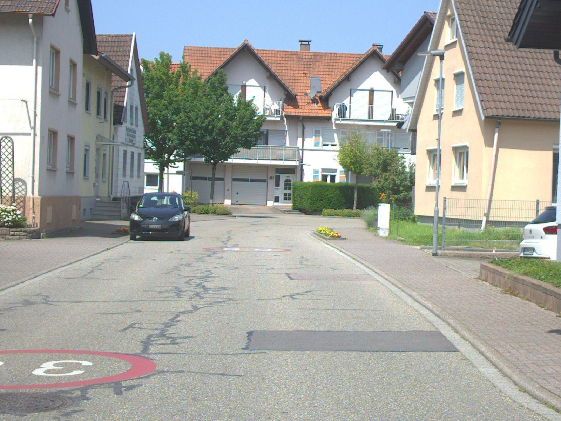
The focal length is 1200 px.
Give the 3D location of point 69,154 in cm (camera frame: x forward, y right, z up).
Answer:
(3729, -654, 171)

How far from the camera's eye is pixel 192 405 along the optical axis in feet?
28.8

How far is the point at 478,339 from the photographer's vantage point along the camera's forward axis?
40.1 feet

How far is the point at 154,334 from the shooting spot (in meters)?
12.8

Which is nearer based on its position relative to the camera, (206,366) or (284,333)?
(206,366)

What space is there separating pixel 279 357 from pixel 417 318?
13.0 feet

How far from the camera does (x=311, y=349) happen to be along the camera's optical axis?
1171 cm

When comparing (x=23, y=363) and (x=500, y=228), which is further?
(x=500, y=228)

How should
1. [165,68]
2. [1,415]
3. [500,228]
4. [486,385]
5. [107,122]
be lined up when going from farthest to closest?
1. [165,68]
2. [107,122]
3. [500,228]
4. [486,385]
5. [1,415]

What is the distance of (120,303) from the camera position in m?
16.2

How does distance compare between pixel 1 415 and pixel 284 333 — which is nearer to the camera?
pixel 1 415

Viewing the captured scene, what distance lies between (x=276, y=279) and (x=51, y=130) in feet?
50.0

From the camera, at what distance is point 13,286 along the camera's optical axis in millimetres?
18672

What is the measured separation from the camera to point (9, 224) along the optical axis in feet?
110

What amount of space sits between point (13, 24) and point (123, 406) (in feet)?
88.7

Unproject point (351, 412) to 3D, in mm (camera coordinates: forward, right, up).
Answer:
(8557, 504, -1426)

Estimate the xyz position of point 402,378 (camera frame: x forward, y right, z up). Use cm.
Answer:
(1009, 103, -140)

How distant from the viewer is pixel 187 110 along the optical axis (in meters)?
66.5

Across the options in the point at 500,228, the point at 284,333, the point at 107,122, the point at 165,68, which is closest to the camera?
the point at 284,333

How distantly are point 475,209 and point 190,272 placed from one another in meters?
22.6

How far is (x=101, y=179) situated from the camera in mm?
49451

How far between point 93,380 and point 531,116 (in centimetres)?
3317

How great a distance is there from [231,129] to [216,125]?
850mm
